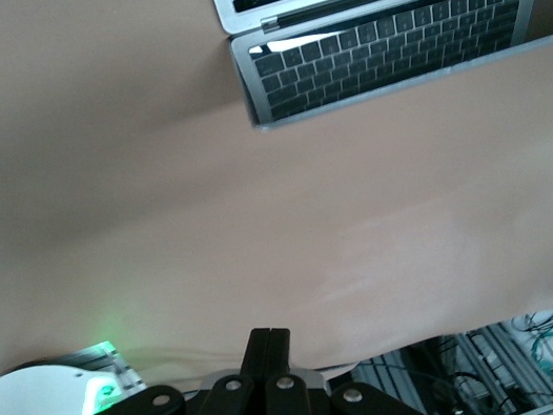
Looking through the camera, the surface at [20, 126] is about 37.9 centimeters away.
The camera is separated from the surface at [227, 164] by 43.8 centimeters.
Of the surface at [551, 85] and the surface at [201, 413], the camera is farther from the surface at [551, 85].
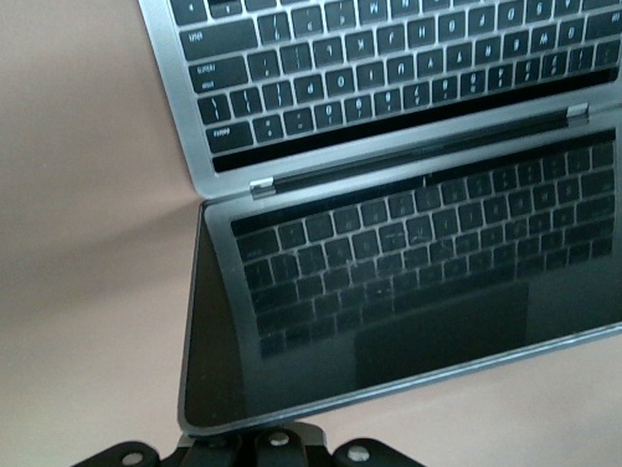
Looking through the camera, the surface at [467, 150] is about 31.3 centimeters away.
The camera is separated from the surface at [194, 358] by 15.9 centimeters.
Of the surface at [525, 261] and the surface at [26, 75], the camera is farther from the surface at [26, 75].
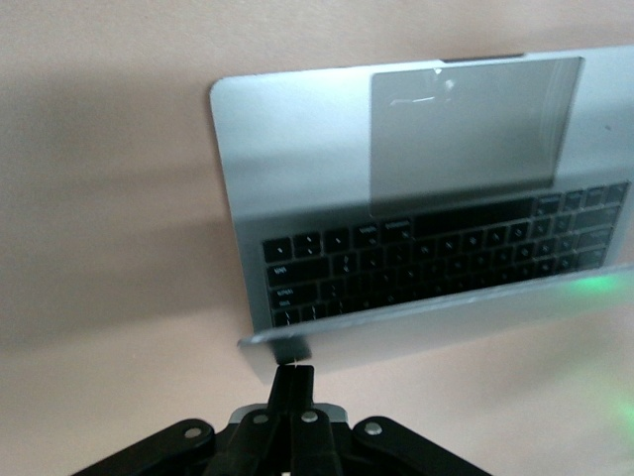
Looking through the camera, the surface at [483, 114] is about 23.2 centimeters away.
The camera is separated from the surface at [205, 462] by 10.6 centimeters.
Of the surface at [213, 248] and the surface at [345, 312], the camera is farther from the surface at [345, 312].
